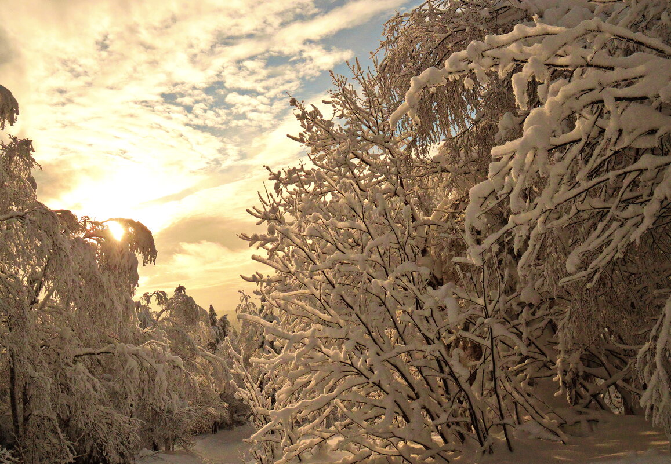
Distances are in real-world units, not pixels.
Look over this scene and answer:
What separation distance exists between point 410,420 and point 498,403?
80 cm

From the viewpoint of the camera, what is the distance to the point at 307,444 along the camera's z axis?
4344 mm

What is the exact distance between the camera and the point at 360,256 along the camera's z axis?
388 centimetres

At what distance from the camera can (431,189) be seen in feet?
25.4

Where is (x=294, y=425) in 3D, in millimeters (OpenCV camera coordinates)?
(-478, 2282, 5461)

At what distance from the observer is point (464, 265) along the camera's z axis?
5879mm

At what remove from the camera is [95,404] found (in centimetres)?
980

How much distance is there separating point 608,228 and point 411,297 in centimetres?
184

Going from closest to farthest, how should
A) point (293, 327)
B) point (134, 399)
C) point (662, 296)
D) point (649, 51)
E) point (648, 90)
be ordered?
point (648, 90) < point (649, 51) < point (662, 296) < point (293, 327) < point (134, 399)

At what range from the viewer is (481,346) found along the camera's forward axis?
626 centimetres

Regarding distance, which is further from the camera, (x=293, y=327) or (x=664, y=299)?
(x=293, y=327)

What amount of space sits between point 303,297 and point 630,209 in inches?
132

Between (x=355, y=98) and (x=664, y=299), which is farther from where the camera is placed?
(x=355, y=98)

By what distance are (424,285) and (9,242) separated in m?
8.02

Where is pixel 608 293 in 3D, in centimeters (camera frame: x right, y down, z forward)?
(224, 51, 380)

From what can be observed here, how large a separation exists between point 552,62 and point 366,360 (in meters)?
2.79

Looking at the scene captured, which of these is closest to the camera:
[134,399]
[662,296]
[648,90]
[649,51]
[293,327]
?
[648,90]

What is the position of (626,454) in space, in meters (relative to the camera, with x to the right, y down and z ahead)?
(2.24, 1.71, 3.57)

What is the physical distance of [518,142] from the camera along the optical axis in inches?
96.5

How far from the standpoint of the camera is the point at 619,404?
730 cm

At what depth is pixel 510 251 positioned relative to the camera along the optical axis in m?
5.80

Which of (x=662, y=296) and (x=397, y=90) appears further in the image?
(x=397, y=90)

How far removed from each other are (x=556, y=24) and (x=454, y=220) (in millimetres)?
2362
